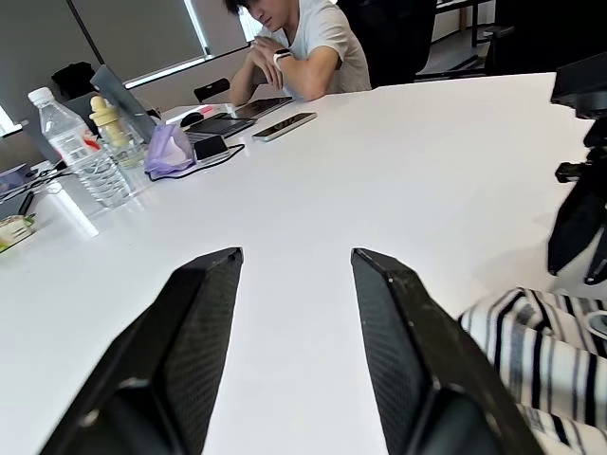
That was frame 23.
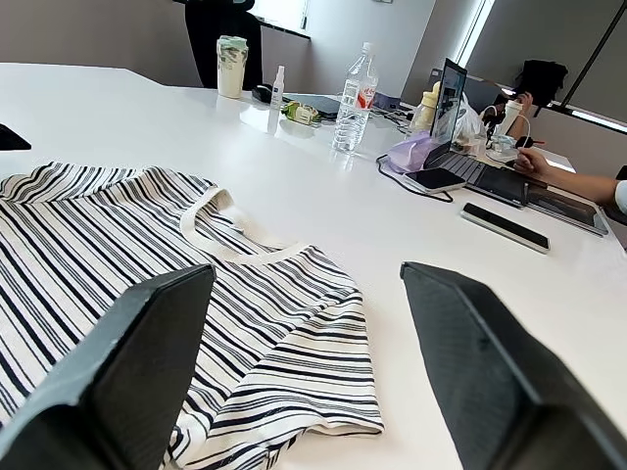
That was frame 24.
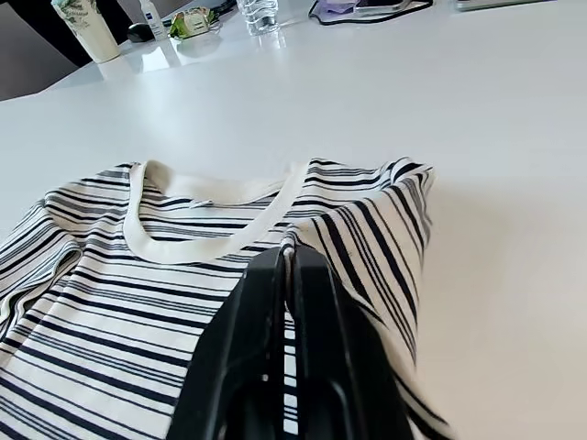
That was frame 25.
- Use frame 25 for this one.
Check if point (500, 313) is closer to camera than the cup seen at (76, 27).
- yes
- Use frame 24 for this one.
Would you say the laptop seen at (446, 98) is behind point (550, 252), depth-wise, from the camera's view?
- yes
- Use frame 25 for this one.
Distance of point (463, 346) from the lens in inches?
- It's roughly 5.4 inches from the lens.
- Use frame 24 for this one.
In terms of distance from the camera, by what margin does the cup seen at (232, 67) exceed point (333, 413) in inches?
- I'd say 26.6 inches.
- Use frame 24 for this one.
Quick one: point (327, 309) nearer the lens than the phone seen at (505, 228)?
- yes
